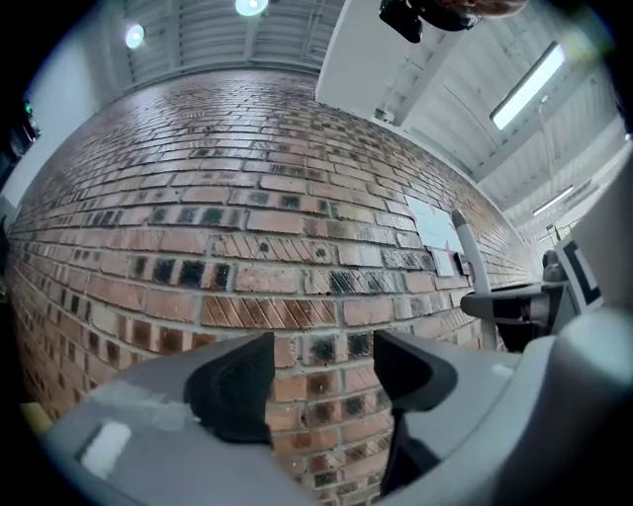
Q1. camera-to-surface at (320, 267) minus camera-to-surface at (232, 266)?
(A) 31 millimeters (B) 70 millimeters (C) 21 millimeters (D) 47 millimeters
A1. (D) 47 millimeters

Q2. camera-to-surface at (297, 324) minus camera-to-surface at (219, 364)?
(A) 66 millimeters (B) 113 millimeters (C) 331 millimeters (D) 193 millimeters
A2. (D) 193 millimeters

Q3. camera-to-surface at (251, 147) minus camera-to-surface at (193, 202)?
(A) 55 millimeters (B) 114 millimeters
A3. (B) 114 millimeters

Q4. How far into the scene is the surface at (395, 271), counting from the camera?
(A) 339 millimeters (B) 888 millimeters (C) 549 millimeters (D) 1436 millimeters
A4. (A) 339 millimeters

